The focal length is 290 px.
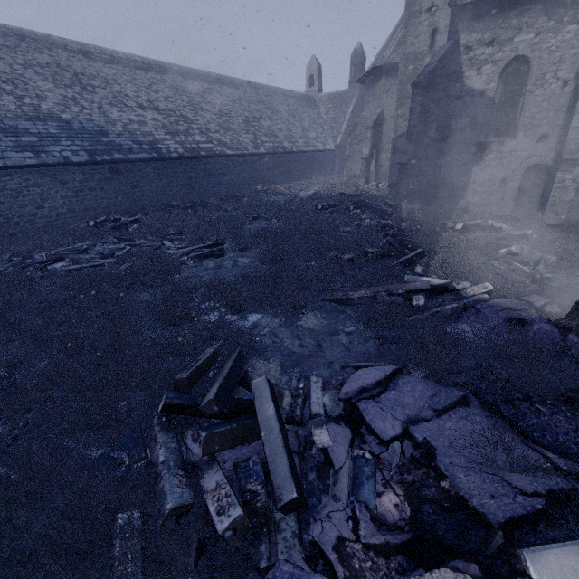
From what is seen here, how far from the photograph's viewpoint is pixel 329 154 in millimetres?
29938

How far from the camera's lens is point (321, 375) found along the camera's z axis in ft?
12.6

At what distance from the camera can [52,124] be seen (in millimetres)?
12570

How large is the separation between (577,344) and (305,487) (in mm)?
3878

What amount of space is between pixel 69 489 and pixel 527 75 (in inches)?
629

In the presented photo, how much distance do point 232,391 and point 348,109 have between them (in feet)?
119

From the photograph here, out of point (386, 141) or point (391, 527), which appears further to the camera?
point (386, 141)

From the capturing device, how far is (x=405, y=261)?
6488 millimetres

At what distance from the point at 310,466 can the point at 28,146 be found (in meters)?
15.5

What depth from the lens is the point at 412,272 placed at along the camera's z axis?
665 cm

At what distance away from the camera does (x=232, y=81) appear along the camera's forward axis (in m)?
25.7

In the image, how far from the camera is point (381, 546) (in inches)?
80.4

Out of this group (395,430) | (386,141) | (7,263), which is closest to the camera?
(395,430)

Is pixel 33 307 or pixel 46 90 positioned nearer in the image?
pixel 33 307

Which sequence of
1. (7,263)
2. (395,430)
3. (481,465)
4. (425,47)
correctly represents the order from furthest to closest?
1. (425,47)
2. (7,263)
3. (395,430)
4. (481,465)

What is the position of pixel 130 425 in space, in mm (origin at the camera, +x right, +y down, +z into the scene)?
(-1707, 1464, 3113)

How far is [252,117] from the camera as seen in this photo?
23844 mm

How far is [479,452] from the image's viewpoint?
254 cm

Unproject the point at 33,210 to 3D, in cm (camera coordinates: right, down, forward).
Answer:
(-1021, -316, 1156)

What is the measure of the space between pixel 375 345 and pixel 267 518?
2.75 metres

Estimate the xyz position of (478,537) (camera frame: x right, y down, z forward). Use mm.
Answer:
(1280, 1685, 1965)

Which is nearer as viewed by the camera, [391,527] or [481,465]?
[391,527]

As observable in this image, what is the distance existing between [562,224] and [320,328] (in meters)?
7.96
